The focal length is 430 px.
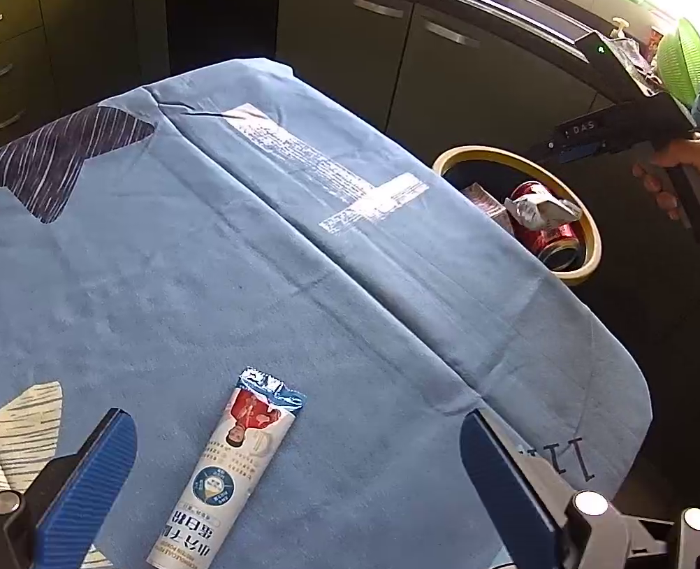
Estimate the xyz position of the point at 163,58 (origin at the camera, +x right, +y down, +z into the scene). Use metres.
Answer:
(-0.718, -0.920, 1.434)

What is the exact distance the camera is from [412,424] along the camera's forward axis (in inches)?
9.58

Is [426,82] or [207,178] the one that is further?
[426,82]

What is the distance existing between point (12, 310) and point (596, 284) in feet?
3.19

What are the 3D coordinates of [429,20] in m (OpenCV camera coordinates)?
(0.177, -0.531, 0.745)

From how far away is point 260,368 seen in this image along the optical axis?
0.25 m

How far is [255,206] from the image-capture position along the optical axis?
1.085 ft

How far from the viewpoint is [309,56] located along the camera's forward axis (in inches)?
39.75

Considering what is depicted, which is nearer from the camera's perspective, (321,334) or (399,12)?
(321,334)

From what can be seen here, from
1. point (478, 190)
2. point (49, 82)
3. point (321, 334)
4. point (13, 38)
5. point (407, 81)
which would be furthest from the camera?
point (49, 82)

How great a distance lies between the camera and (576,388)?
0.28 m

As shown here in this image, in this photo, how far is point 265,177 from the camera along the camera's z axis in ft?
1.17

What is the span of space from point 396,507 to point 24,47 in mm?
1812

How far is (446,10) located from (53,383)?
866 millimetres

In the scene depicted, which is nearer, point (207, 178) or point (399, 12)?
point (207, 178)

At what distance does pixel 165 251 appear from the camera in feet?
0.95

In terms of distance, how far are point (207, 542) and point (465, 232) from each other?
300 millimetres

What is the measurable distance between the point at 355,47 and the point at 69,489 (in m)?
1.03

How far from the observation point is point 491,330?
298 millimetres

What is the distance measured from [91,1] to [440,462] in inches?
73.08

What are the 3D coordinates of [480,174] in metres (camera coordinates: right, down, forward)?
(0.182, -0.150, 0.560)

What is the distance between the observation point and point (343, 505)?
0.21 meters

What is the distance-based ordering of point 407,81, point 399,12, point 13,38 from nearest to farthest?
point 399,12 → point 407,81 → point 13,38
